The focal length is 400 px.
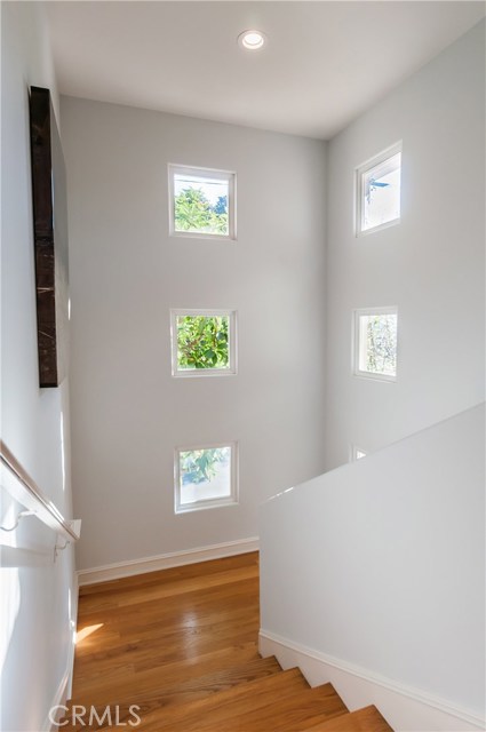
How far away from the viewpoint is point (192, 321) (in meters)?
3.67

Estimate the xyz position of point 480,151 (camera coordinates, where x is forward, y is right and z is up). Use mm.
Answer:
(2422, 1431, 1290)

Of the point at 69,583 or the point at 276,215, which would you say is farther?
the point at 276,215

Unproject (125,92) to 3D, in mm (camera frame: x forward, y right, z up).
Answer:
(3041, -890, 2069)

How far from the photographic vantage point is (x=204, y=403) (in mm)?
3695

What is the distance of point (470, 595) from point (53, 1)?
10.9 ft

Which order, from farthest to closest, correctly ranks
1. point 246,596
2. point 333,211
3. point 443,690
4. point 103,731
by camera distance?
point 333,211, point 246,596, point 103,731, point 443,690

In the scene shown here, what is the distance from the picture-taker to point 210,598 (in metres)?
3.27

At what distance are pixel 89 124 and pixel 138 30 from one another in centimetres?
95

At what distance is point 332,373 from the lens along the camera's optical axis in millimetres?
4051

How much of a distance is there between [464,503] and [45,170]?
178cm

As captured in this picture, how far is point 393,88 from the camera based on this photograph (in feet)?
9.98

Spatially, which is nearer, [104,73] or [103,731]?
[103,731]

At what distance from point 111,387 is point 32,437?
6.77 feet

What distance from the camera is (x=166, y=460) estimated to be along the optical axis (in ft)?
11.8

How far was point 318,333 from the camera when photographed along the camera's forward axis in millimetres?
4078

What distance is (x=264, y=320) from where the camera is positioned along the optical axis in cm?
384

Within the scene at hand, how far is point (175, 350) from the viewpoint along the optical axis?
142 inches

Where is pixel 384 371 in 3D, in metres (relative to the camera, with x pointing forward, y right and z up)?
(3.42, 1.21, -0.04)

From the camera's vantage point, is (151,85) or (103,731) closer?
(103,731)

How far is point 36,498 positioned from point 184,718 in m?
1.64

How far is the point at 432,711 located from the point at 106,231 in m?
3.43

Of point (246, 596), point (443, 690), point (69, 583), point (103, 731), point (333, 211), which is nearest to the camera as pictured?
point (443, 690)
